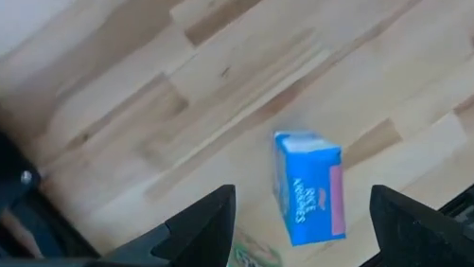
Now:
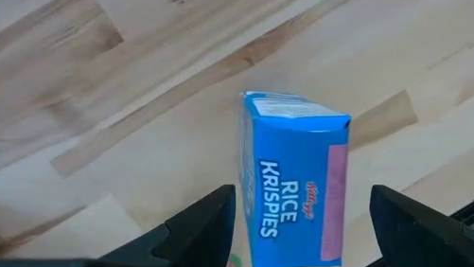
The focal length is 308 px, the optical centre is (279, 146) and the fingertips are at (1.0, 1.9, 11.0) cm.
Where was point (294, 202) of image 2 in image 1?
[313, 199]
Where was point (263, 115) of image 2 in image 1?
[291, 152]
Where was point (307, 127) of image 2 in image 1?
[316, 156]
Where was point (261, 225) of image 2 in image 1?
[295, 215]
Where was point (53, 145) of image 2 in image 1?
[145, 180]
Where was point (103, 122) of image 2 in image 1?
[178, 161]
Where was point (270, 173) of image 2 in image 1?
[298, 184]
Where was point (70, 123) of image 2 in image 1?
[156, 164]
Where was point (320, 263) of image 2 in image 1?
[332, 237]
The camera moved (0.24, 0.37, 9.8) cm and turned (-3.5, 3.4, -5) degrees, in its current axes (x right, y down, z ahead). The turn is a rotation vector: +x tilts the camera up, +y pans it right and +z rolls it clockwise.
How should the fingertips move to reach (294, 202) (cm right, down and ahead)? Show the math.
Match in image 1: (313, 199)
Lens distortion: small
Corrected for the turn = (313, 199) rotated by (3.5, -3.4, 5) degrees = (291, 182)
Shift in y = 182 - 202 = -20 px
Pixels from centre = 182 - 146 = 36 px
Depth = (focal length * move down - pixels from centre * move ahead) / shift = (308 * 0.37 - 36 * 9.8) / (-20) = (113.96 - 352.8) / (-20) = -238.84 / (-20) = 11.9 cm
Right of the camera = (x - centre x) * depth / focal length = (294 - 279) * 11.9 / 308 = 0.6 cm
Down from the camera = (y - centre y) * depth / focal length = (202 - 146) * 11.9 / 308 = 2.2 cm
From the fingertips = (right, down, depth) - fingertips = (0.6, 2.2, 11.9) - (1.0, 1.9, 11.0) = (-0.4, 0.3, 0.9) cm
Between the fingers? maybe
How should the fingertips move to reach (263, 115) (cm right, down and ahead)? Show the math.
Match in image 1: (291, 152)
Lens distortion: small
Corrected for the turn = (291, 152) rotated by (3.5, -3.4, 5) degrees = (273, 133)
Shift in y = 133 - 115 = 18 px
Pixels from centre = 133 - 146 = -13 px
Depth = (focal length * move down - pixels from centre * move ahead) / shift = (308 * 0.37 - (-13) * 9.8) / 18 = (113.96 - (-127.4)) / 18 = 241.36 / 18 = 13.4 cm
Right of the camera = (x - centre x) * depth / focal length = (263 - 279) * 13.4 / 308 = -0.7 cm
Down from the camera = (y - centre y) * depth / focal length = (115 - 146) * 13.4 / 308 = -1.3 cm
From the fingertips = (right, down, depth) - fingertips = (-0.7, -1.3, 13.4) - (1.0, 1.9, 11.0) = (-1.7, -3.2, 2.4) cm
Between the fingers? no
